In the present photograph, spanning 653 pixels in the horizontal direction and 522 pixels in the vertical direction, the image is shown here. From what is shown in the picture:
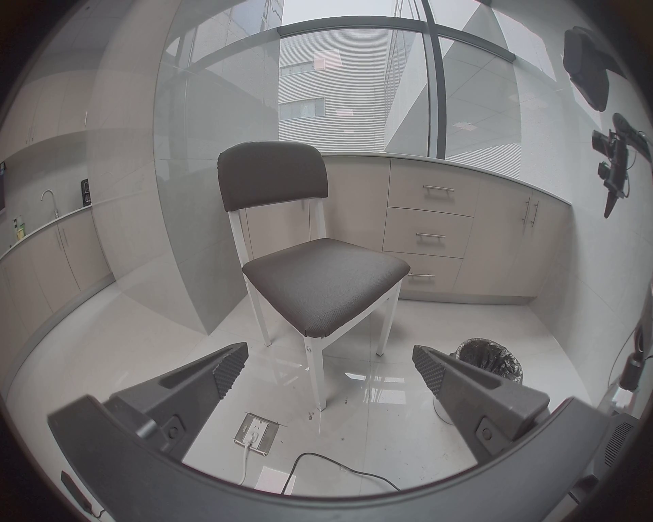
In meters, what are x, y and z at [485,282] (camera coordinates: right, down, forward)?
(0.929, 0.132, 0.805)

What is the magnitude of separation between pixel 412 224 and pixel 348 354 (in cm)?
66.5

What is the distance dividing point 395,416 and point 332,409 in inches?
8.44

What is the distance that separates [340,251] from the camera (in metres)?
0.557

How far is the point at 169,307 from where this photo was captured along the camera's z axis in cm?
72.5

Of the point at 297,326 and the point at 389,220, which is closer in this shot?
the point at 297,326

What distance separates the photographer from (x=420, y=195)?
71.5 cm

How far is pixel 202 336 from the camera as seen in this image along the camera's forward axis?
727 millimetres

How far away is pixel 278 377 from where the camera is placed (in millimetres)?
589

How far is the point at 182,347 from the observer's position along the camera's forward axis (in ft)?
2.124

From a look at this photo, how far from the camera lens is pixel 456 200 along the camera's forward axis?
2.230 feet

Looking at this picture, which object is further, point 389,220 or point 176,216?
point 389,220

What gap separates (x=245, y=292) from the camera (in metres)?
1.054

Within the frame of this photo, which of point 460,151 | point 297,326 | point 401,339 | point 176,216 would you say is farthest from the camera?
point 460,151

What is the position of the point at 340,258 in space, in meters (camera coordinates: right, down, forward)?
(0.040, -0.004, 0.509)

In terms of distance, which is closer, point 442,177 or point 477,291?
point 442,177

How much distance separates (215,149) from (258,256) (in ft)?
2.099

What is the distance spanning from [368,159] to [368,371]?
0.889m

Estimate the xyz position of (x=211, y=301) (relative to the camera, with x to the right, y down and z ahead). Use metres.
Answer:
(-0.568, 0.206, 0.763)

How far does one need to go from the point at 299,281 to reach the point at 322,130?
4.691ft

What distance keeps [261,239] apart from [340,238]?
0.461 m

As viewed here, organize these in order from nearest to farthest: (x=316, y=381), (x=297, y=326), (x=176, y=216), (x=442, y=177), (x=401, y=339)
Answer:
(x=297, y=326), (x=316, y=381), (x=176, y=216), (x=442, y=177), (x=401, y=339)

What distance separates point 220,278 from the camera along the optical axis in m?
0.818
